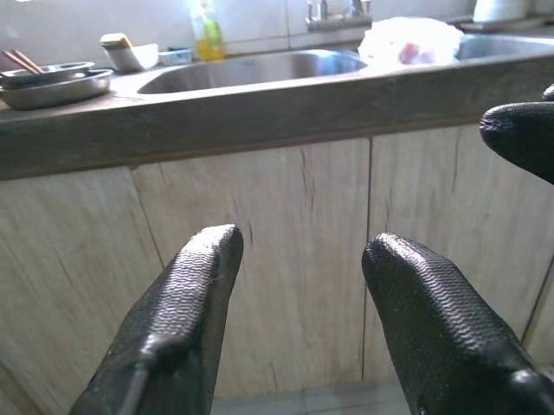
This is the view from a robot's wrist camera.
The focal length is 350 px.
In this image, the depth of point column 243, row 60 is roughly 92 centimeters.
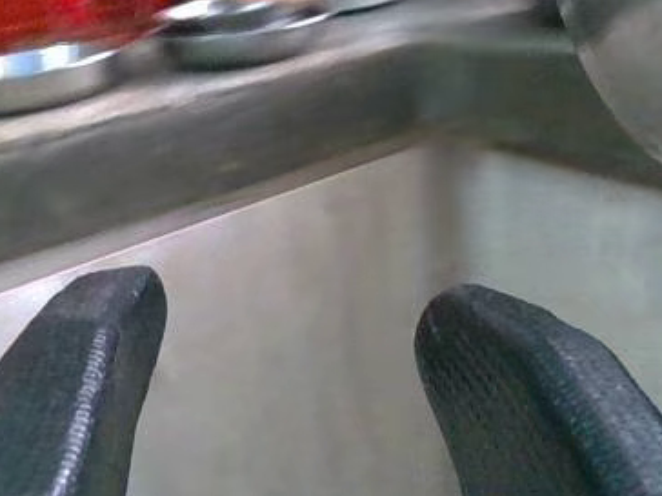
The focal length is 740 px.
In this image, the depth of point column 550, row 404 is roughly 7 centimeters.
